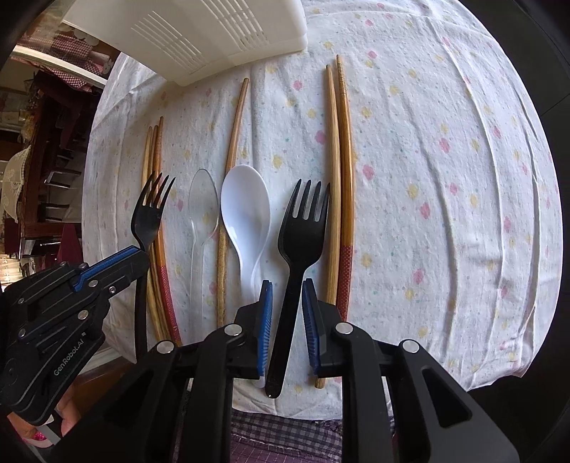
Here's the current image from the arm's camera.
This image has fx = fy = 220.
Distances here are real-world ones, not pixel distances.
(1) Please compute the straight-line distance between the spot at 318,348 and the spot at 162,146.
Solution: Around 0.208 meters, point to point.
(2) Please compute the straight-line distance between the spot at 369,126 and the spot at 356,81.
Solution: Around 0.040 meters, point to point.
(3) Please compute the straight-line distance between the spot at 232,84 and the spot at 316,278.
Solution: Around 0.170 meters, point to point.
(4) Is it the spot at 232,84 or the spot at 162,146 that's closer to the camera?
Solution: The spot at 232,84 is the nearer one.
